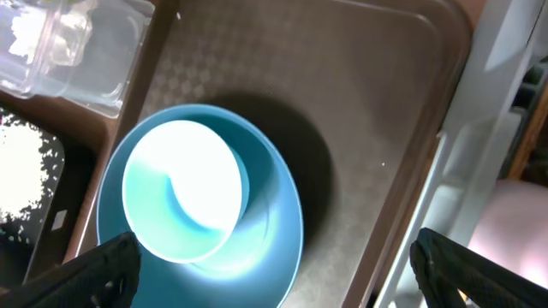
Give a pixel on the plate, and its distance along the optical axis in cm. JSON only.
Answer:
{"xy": [266, 249], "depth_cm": 25.8}

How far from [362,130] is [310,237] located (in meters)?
0.106

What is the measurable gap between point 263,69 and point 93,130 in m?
0.228

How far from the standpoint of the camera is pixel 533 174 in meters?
0.189

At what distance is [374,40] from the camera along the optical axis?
0.242 metres

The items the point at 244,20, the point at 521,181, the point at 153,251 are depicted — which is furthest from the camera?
the point at 244,20

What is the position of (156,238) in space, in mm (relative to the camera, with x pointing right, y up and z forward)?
(-106, -79, 254)

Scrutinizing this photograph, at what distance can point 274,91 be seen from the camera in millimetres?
269

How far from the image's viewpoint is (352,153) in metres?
0.243

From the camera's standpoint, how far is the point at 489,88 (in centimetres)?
15.1

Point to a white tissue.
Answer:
(30, 35)

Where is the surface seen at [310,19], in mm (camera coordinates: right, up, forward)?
(37, 126, 261)

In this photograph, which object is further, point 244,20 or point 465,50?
point 244,20

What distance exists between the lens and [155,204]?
276 mm

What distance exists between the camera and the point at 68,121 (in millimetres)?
354

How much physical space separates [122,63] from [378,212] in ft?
1.054

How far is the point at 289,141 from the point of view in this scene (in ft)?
0.856

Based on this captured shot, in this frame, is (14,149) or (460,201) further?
(14,149)

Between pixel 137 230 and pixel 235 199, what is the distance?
10.3 centimetres
